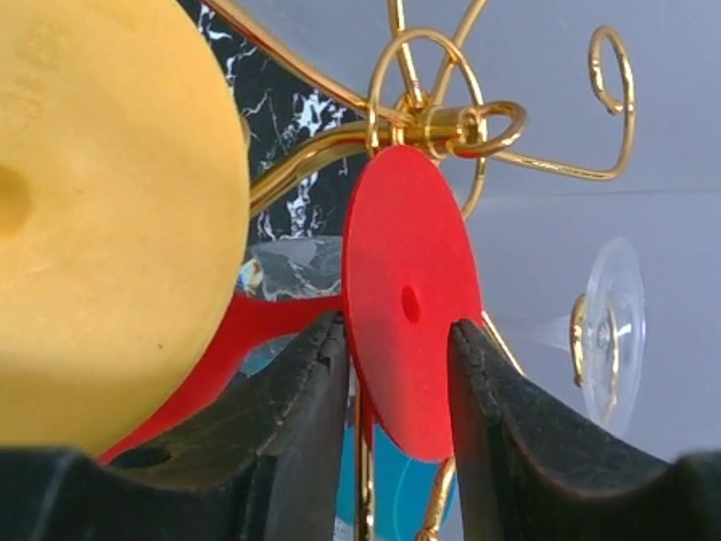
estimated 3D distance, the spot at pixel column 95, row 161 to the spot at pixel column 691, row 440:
26.0 inches.
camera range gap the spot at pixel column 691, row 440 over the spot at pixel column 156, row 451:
21.7 inches.
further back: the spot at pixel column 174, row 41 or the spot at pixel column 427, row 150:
The spot at pixel column 427, row 150.
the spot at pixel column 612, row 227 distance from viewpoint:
29.1 inches.
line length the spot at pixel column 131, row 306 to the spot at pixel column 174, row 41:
1.5 inches.
